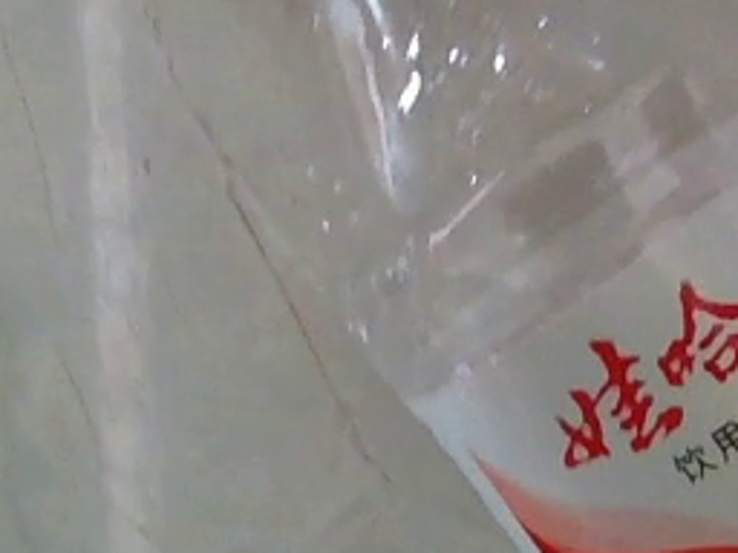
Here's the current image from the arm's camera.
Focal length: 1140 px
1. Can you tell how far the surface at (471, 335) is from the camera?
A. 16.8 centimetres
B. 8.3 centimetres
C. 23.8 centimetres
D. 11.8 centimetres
D. 11.8 centimetres
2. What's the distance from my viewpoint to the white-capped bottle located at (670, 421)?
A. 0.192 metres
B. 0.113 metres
B. 0.113 metres
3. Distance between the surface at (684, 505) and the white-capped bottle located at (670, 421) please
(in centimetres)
0.9 centimetres
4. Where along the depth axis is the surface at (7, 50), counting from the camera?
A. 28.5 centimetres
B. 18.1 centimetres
B. 18.1 centimetres
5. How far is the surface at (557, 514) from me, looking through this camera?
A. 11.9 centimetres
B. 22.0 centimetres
A. 11.9 centimetres
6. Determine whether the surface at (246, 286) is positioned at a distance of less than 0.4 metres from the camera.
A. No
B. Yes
B. Yes
